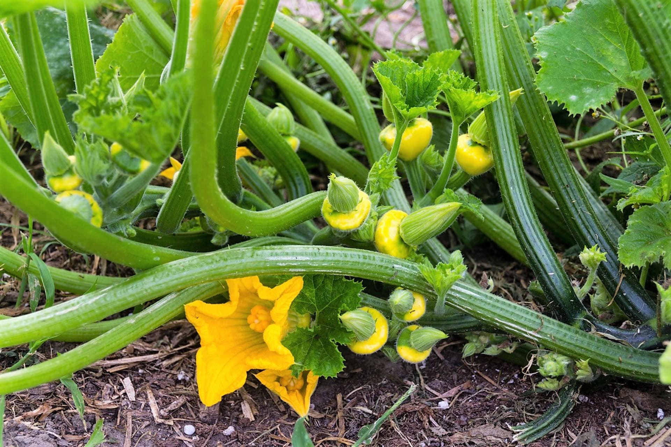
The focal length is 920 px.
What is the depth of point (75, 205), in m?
0.597
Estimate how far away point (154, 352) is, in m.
0.796
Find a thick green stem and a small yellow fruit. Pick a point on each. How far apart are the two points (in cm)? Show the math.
Thick green stem: at (445, 169), depth ≈ 73.5 cm
Small yellow fruit: at (409, 138), depth ≈ 74.2 cm
Gap across the image ≈ 3.8 cm
Depth gap = 74.2 - 73.5 = 0.7 cm
Distance = √(gap across the image² + depth gap²) = √(3.8² + 0.7²) = 3.9 cm
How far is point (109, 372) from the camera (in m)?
0.763
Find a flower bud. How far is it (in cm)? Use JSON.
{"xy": [428, 222], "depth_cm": 69.6}
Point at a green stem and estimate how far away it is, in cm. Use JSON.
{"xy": [41, 85], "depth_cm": 62.4}
